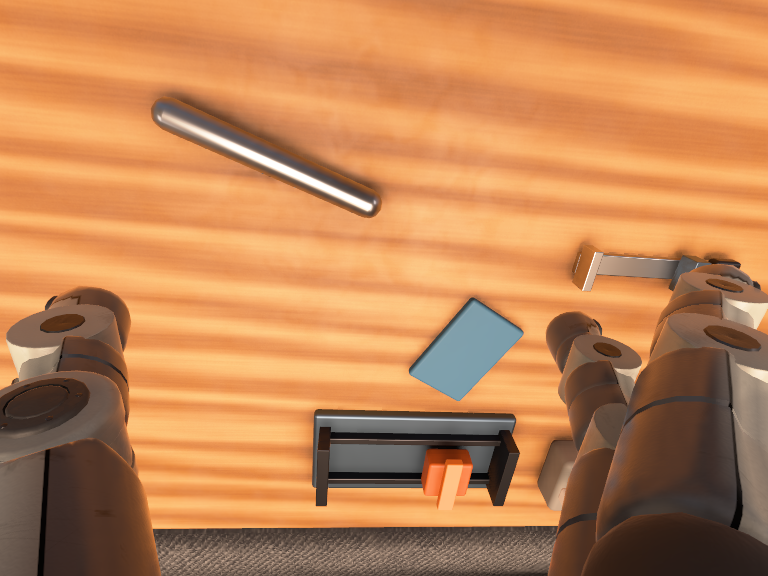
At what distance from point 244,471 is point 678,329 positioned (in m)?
0.569

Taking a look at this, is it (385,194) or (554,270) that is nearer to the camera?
(385,194)

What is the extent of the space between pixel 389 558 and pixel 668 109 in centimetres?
86.4

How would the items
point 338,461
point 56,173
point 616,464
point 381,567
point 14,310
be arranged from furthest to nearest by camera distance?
point 381,567 > point 338,461 > point 14,310 > point 56,173 > point 616,464

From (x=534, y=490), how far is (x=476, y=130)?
51.6 cm

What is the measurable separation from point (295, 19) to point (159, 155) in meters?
0.168

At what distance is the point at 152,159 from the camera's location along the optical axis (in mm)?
366

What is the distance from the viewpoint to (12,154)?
1.169ft

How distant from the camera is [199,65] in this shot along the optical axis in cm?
33.8

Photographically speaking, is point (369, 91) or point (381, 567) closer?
point (369, 91)

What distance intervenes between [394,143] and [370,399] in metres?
0.302

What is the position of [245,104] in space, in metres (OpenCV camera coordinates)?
(-0.121, -0.160, 0.353)

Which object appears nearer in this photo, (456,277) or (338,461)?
(456,277)

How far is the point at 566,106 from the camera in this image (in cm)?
37.2

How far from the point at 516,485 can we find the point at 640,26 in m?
0.568

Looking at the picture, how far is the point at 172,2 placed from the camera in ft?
1.044

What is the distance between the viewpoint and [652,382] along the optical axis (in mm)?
76

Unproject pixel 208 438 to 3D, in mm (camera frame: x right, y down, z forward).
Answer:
(-222, 190, 511)

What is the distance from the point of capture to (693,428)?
5.8 cm

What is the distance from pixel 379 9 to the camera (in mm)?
330

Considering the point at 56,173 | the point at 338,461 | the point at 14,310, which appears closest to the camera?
the point at 56,173

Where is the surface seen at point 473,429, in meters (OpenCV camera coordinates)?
(0.115, 0.182, 0.520)

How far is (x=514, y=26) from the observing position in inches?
13.45
